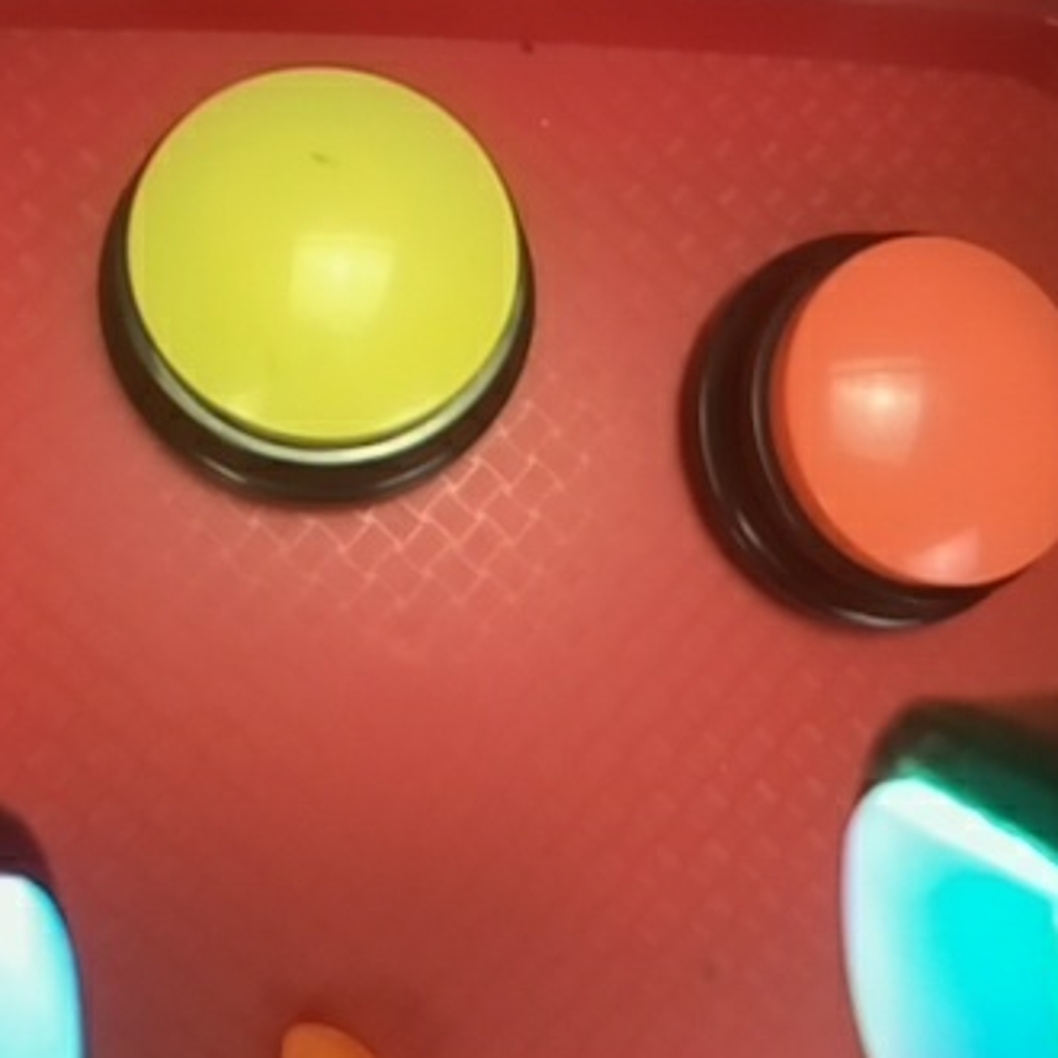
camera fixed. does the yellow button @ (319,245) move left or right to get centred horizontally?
Right.

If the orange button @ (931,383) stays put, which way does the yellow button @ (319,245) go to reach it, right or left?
Right.

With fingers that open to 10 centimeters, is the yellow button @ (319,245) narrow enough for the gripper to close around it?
Yes.

